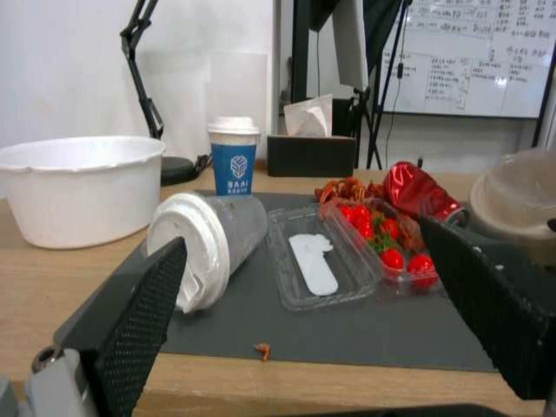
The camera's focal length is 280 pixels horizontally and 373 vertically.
Q1. how far the white round bowl located at (x=80, y=191) from the cup located at (x=234, y=136)
Tell me briefly.
A1. Approximately 0.213 meters.

Q2. Between the white round bowl located at (x=80, y=191) and the cup located at (x=234, y=136), what's closest to the camera? Answer in a sentence.
A2. The white round bowl is the nearer one.

Q3. What's the depth of the black tissue box in this frame? Answer in a sentence.
A3. It's roughly 0.715 meters from the lens.

Q4. What's the end-to-end length of the black tissue box? Tell me briefly.
A4. 0.225 meters or so.

